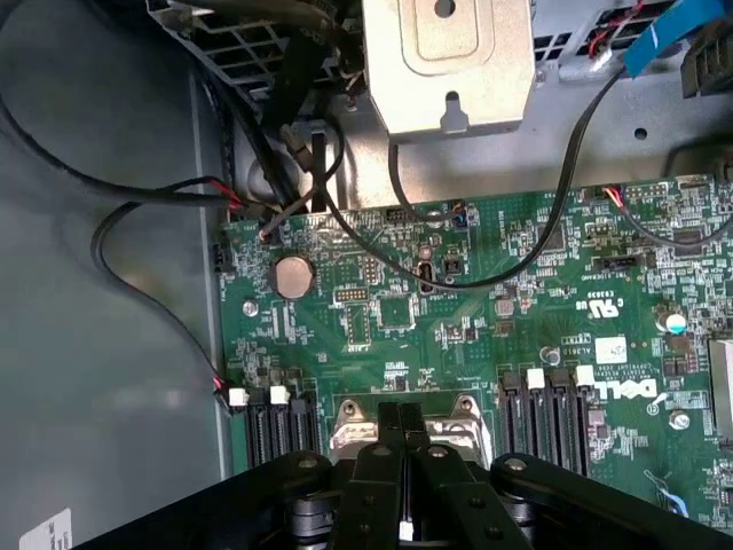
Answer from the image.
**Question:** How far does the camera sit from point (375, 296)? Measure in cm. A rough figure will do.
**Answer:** 22 centimeters.

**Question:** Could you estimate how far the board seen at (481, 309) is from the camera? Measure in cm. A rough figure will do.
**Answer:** 21 centimeters.

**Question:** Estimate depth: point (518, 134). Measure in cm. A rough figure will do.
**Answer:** 22 centimeters.

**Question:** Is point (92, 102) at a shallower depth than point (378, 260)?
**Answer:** Yes.

